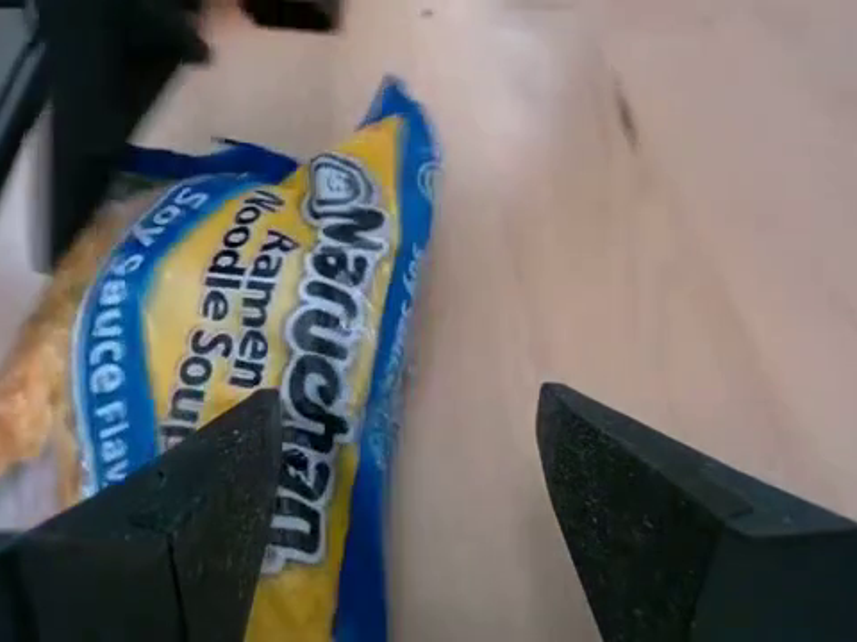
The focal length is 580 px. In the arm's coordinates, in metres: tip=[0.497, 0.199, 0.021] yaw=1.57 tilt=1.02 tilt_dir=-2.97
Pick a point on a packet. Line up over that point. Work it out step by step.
Packet: at (229, 300)
Where the gripper would land: (429, 466)
Offset right in the image ≈ -0.034 m
Offset up in the image ≈ 0.025 m
Image right, in the arm's axes = (cos(yaw), sin(yaw)) = (cos(1.57), sin(1.57)) = (0.001, 1.000)
Image up, in the arm's axes = (-sin(yaw), cos(yaw)) = (-1.000, 0.001)
Move = offset right · image right + offset up · image up = -0.034 · (0.001, 1.000) + 0.025 · (-1.000, 0.001) = (-0.025, -0.034) m
Target = tip + move = (0.497, 0.199) + (-0.025, -0.034) = (0.472, 0.165) m
Distance to move = √((-0.025)² + (-0.034)²) = 0.042 m
Lined up before the move (within 0.02 m)? 0.042 ≥ 0.02, so no
